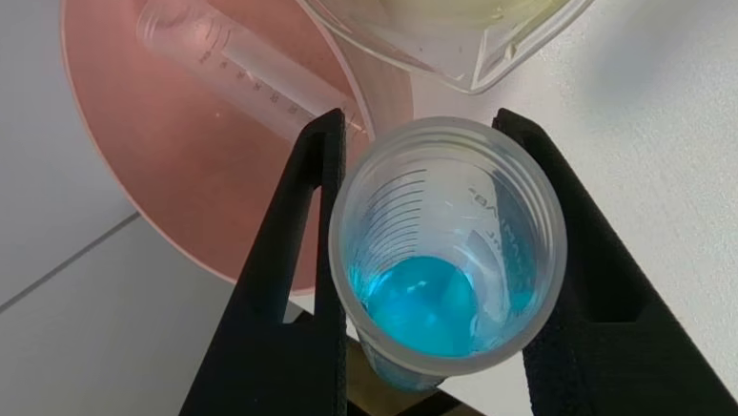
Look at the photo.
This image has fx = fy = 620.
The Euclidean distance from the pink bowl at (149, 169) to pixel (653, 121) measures 21.1 cm.
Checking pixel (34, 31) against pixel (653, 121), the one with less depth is pixel (653, 121).
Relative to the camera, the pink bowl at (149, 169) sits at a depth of 27.9 cm.
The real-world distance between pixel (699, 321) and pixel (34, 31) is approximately 33.0 cm.
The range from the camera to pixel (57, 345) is 41.7 cm.
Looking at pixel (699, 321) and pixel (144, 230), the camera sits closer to pixel (699, 321).
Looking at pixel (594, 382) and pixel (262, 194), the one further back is pixel (262, 194).
